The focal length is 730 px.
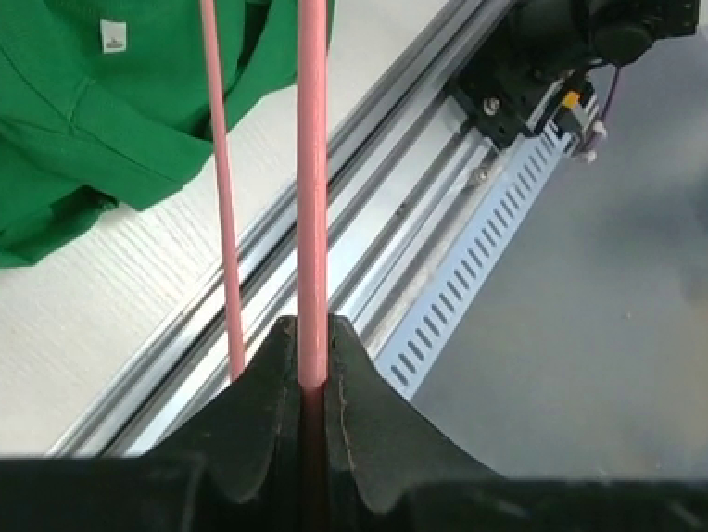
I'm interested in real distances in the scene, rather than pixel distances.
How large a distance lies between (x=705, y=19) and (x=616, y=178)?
0.622ft

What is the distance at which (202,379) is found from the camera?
39.1 cm

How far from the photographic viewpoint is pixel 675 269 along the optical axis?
684 millimetres

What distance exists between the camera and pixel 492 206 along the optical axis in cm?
54.5

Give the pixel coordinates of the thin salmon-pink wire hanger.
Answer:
(316,69)

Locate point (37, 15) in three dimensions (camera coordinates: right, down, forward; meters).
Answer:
(-0.128, -0.101, 0.280)

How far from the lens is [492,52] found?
551 mm

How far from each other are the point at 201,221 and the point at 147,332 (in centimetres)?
6.9

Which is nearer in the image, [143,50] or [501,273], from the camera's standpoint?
[143,50]

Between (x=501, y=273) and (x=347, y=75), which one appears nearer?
(x=347, y=75)

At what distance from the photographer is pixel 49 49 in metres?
0.284

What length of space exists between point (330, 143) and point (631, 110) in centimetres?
34.8

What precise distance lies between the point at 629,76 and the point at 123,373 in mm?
537

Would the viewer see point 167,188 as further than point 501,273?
No

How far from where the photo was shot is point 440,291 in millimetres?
504

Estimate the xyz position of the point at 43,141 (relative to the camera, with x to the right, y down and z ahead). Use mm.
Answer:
(-127, -51, 287)

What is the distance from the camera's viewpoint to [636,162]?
2.189 feet

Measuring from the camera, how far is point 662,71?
716 mm
